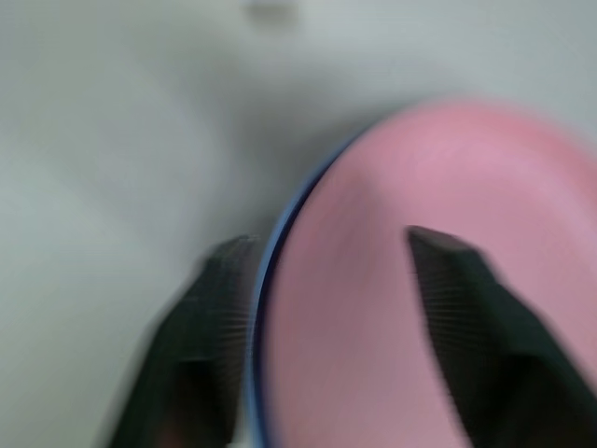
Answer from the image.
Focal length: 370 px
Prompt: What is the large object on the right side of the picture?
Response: It is a round, pink, plate-like object with a blue edge.

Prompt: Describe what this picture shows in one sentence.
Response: A blurry close-up shows two dark gripper fingers in front of a round pink object with a blue edge, on a pale grey surface.

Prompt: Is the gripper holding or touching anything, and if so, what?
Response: Can't tell for sure; its fingers are over or near a round pink object.

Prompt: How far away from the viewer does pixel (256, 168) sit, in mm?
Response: 151 millimeters

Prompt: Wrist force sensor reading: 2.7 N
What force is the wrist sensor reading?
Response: The wrist force sensor reads 2.7 N.

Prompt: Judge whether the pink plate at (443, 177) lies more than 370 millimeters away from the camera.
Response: nope

